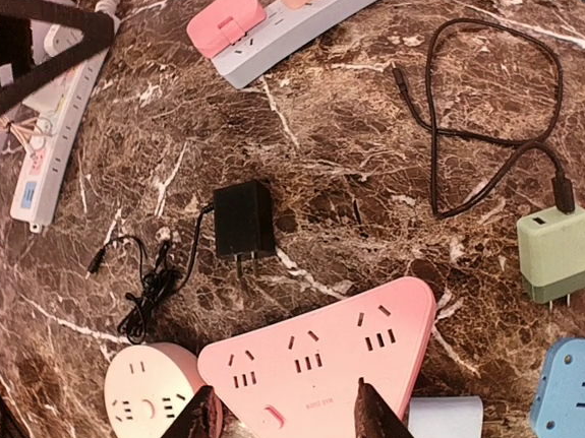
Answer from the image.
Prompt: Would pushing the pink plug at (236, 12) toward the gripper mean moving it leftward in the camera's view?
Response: No.

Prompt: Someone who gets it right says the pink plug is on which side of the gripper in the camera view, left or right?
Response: Left.

